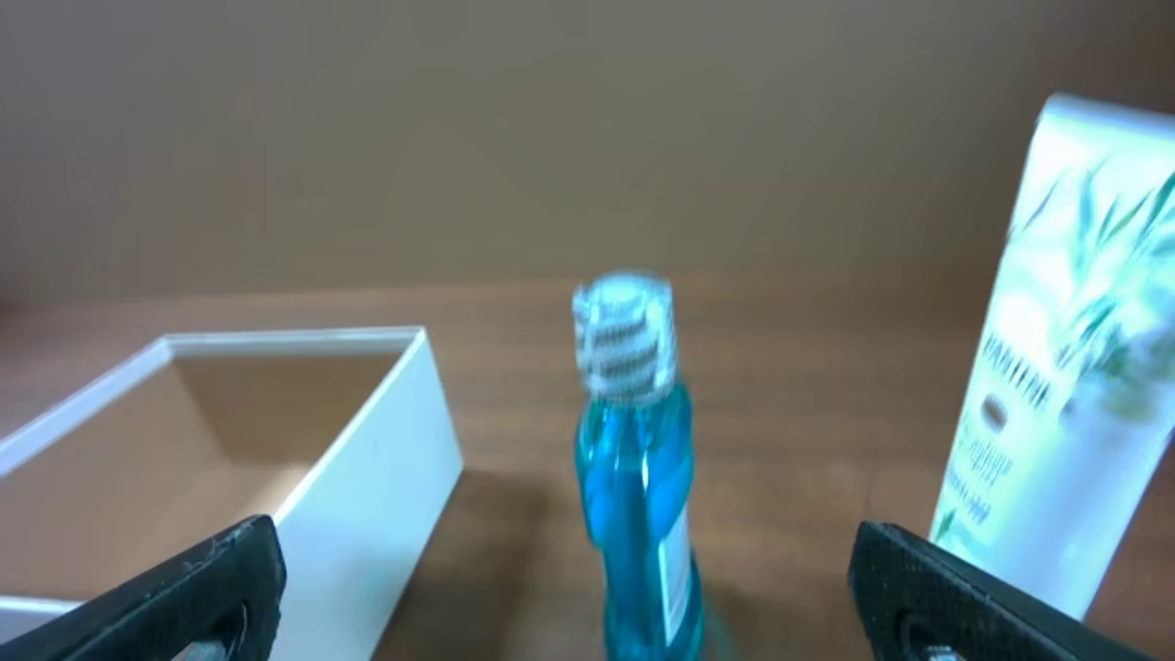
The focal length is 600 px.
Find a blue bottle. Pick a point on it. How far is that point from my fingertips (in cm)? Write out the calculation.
Where the fingertips would meet: at (580, 547), depth ≈ 9.5 cm
Blue bottle: at (634, 441), depth ≈ 18.0 cm
Forward = object depth − fingertip depth = 18.0 − 9.5 = 8.5 cm
Right of the fingertips ≈ 1.6 cm
Down from the fingertips ≈ -0.1 cm
Straight-line distance = √(forward² + right² + down²) = √(8.5² + 1.6² + (-0.1)²) = 8.6 cm
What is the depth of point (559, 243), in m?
0.62
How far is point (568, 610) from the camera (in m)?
0.29
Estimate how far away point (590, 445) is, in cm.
18.5
